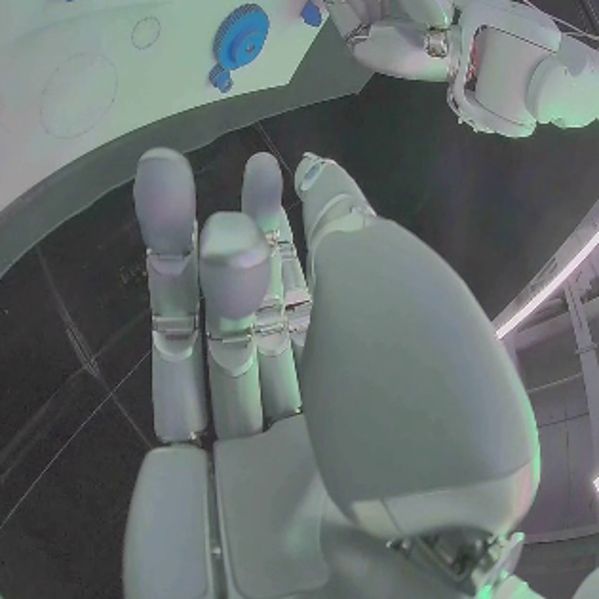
- Now determine: the spot at column 567, row 210 or the spot at column 189, row 94, which is farther from the camera?
- the spot at column 567, row 210
- Depth difference? the spot at column 508, row 181 vs. the spot at column 312, row 46. A rough figure will do.
- roughly 18 inches
- Judging by depth only, is the spot at column 134, row 86 nearer to the viewer than the spot at column 548, row 231? True or false?
- true
- Depth of the spot at column 512, row 280 from the viewer? A rough figure will do.
- roughly 36 inches
- Roughly how far is the spot at column 567, row 210 from the spot at column 548, row 231 in the actual scene? A rough figure will do.
- roughly 6 inches
